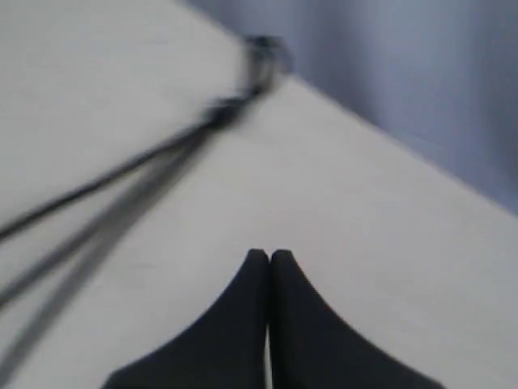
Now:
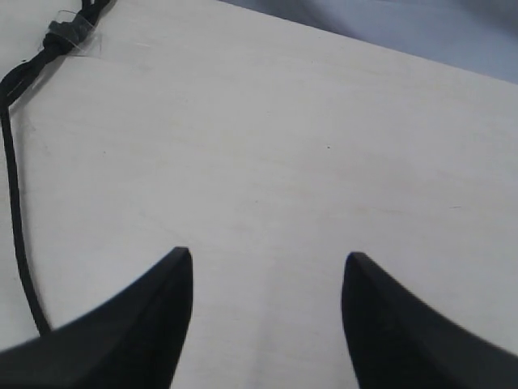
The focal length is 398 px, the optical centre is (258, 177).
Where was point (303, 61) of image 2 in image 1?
[420, 190]
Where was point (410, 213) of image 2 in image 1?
out of view
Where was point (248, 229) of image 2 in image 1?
hidden
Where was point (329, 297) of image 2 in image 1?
out of view
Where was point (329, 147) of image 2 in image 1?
[450, 284]
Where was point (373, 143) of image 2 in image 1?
[489, 290]
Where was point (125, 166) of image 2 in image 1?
hidden
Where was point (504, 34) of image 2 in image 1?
out of view
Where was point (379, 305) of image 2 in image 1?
on the gripper
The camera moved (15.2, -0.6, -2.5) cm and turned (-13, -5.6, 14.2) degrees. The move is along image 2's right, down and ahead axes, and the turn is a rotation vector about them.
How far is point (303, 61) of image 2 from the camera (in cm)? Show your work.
Same point in image 1: (420, 190)
Lens distortion: small
Without the rotation = (420, 190) rotated by (13, 5.6, -14.2) degrees = (459, 49)
Shift in x = 459 - 303 = 156 px
Pixels from centre = 459 - 258 = 201 px
Depth = (focal length × move right - pixels from centre × move ahead) / shift = (398 × 15.2 - 201 × (-2.5)) / 156 = (6049.6 - (-502.5)) / 156 = 6552.1 / 156 = 42.0 cm
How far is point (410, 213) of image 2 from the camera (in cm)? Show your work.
Same point in image 1: out of view, so can't triangulate
Depth by eye ≈ 36.4 cm
